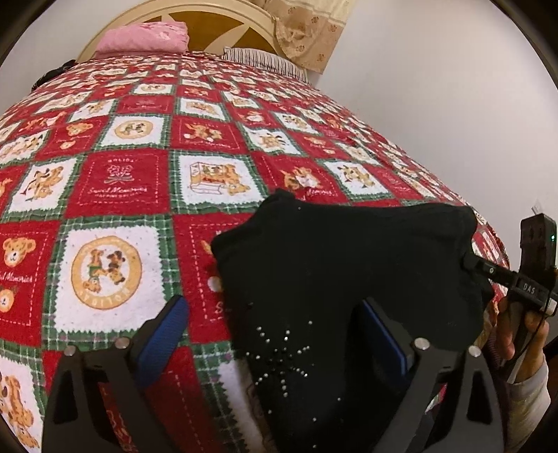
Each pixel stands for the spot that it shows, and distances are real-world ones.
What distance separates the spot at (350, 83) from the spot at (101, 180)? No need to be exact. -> Close to 210 centimeters.
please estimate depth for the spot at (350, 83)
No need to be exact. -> Its depth is about 159 centimeters.
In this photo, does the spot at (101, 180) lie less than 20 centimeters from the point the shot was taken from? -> yes
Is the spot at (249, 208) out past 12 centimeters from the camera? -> yes
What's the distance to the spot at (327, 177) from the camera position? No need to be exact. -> Maybe 24 centimeters.
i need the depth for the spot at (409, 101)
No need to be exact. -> 119 centimeters.
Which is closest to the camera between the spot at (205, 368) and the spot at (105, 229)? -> Should be the spot at (205, 368).
